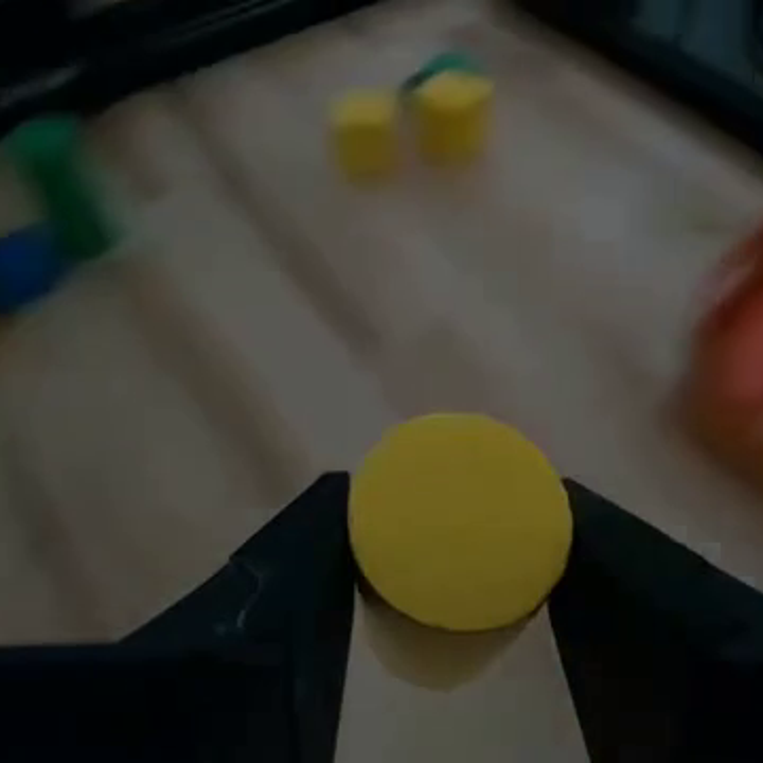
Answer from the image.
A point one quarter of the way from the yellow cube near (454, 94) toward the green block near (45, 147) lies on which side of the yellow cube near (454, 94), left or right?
left
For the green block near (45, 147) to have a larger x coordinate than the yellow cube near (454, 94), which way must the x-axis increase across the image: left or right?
left
